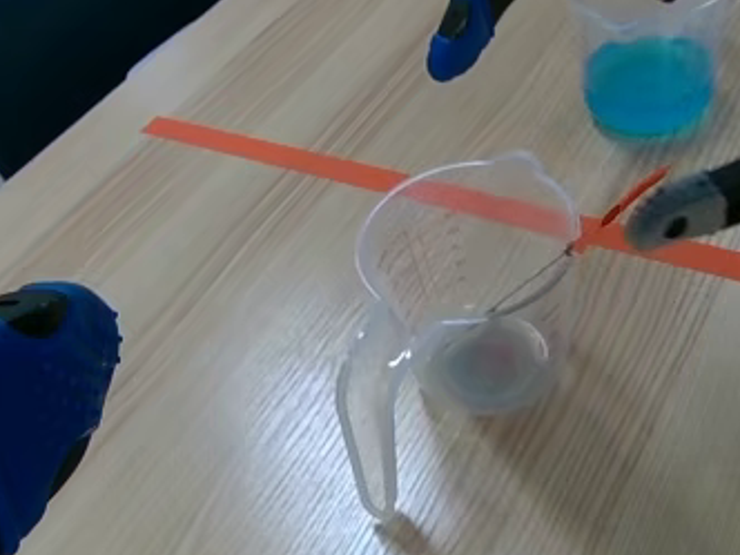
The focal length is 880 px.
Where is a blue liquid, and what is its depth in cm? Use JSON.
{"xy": [651, 83], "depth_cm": 48.9}
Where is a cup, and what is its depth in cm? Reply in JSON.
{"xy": [464, 273], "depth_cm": 43.4}
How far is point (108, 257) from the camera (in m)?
0.54
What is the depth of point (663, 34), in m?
0.46
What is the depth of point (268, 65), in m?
0.66
